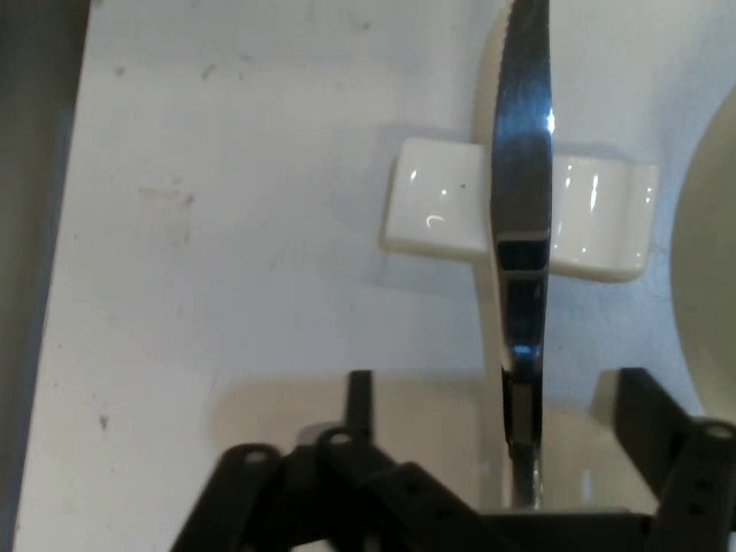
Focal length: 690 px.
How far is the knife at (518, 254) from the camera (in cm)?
17.9
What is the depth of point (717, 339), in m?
0.198
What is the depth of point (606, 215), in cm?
19.0
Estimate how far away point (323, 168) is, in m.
0.223
